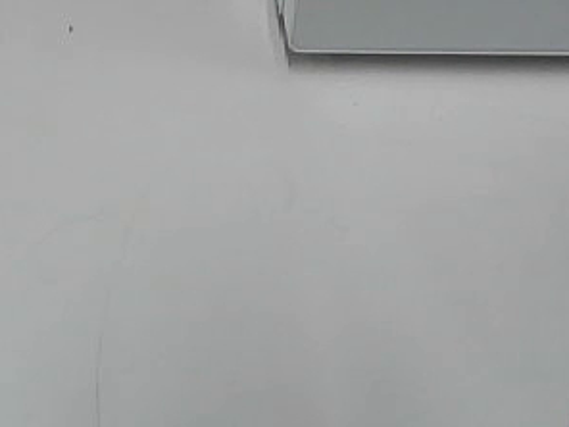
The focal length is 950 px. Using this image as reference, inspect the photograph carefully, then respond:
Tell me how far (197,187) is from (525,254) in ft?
0.54

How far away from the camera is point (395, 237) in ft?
1.56

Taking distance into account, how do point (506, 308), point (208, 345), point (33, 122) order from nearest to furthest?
point (208, 345), point (506, 308), point (33, 122)

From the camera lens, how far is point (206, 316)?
43.1 centimetres

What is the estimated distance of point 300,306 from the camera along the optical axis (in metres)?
0.44

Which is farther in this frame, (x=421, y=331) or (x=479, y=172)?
(x=479, y=172)

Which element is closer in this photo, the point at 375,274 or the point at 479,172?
the point at 375,274

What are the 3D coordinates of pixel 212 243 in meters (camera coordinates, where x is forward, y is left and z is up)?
(0.460, 0.035, -0.014)

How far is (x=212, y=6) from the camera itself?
0.57 m

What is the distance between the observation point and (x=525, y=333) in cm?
44.7

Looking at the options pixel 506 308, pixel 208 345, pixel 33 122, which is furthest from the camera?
pixel 33 122

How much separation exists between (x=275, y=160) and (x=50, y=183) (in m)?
0.12

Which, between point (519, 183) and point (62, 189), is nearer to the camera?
point (62, 189)

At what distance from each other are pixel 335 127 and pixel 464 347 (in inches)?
5.73

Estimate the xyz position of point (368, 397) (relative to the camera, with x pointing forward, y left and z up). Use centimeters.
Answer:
(41.5, -3.6, -8.0)

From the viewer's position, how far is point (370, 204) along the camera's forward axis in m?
0.49

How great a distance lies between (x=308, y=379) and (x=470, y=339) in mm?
79

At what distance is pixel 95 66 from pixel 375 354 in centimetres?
23.1

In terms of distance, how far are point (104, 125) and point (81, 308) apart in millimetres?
118

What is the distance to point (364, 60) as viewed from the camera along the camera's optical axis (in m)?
0.56

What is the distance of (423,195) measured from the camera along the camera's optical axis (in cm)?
49.6

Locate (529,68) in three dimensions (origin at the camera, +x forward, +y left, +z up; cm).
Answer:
(56.8, -14.1, 8.4)

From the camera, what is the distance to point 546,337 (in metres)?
0.45
